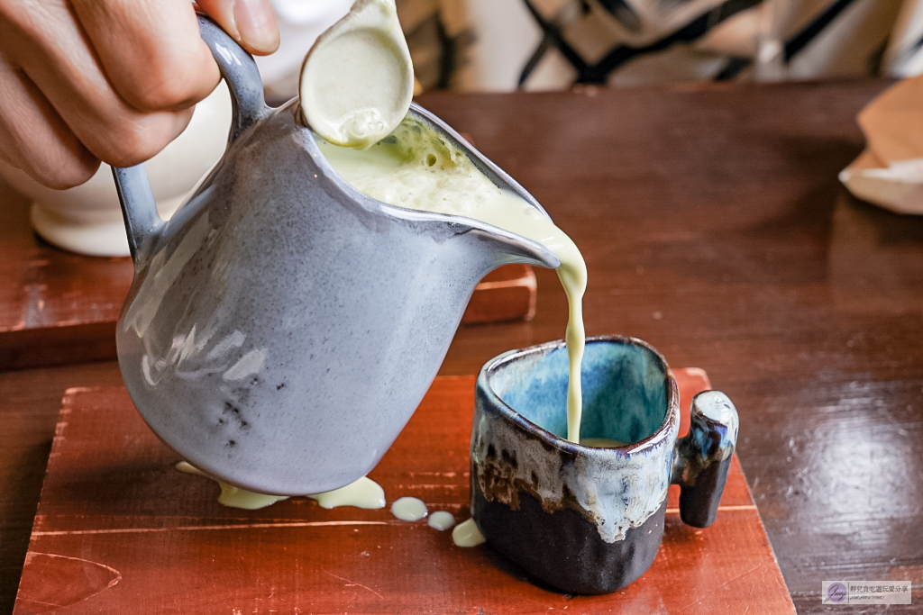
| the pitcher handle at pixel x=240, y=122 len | 71 millimetres. |
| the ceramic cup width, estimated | 89 millimetres. |
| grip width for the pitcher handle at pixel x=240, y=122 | 36 millimetres. |
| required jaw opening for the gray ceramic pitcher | 102 millimetres. |
